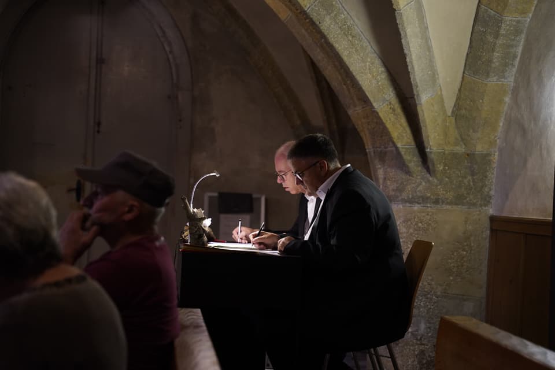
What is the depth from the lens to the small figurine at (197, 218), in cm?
307.4
